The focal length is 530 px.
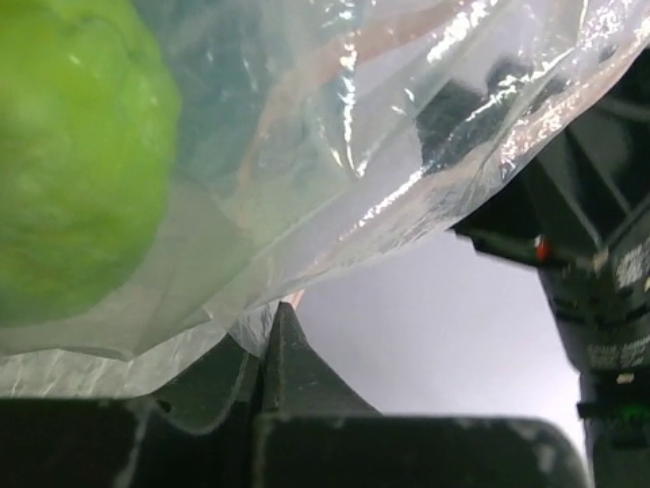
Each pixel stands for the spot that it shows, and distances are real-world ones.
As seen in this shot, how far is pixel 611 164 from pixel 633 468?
18.1cm

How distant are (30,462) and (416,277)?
2.421 ft

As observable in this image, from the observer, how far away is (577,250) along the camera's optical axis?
0.21m

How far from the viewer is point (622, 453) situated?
0.30m

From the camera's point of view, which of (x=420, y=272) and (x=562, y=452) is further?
(x=420, y=272)

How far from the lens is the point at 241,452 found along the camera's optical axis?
0.04m

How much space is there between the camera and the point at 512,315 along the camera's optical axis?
28.62 inches

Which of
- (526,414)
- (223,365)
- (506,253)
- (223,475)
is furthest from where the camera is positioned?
(526,414)

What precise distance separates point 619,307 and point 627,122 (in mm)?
94

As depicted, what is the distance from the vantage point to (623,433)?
29.2 cm

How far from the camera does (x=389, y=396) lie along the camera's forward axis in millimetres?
746

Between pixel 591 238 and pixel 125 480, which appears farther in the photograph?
pixel 591 238

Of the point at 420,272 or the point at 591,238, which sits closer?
the point at 591,238

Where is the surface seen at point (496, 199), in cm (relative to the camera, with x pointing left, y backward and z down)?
(-8.1, -25.7, -2.1)

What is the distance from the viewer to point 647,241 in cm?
24.8

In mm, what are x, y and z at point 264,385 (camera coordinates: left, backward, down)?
(10, -88, 24)

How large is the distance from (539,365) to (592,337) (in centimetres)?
47.1

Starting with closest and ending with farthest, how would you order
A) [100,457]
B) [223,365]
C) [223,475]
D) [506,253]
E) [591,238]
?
1. [100,457]
2. [223,475]
3. [223,365]
4. [591,238]
5. [506,253]

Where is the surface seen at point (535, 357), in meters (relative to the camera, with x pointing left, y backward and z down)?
(-0.280, -0.718, 0.151)

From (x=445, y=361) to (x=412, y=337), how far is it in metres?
0.05

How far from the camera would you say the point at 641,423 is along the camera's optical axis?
28.5cm

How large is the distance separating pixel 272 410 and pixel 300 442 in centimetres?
4.6

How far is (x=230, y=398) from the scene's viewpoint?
0.08 meters
